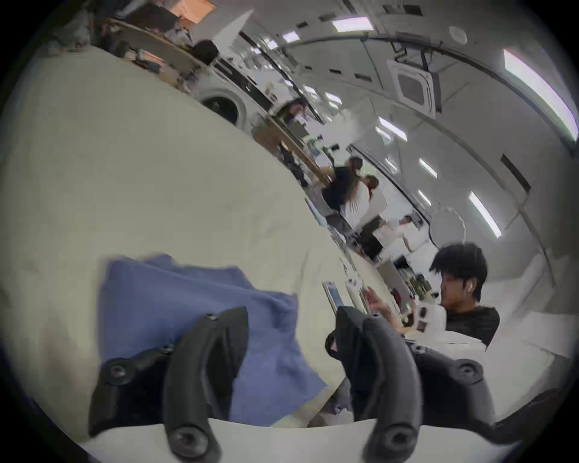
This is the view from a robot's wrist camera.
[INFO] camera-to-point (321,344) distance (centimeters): 26.9
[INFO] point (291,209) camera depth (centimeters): 61.7
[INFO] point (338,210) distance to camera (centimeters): 178.0
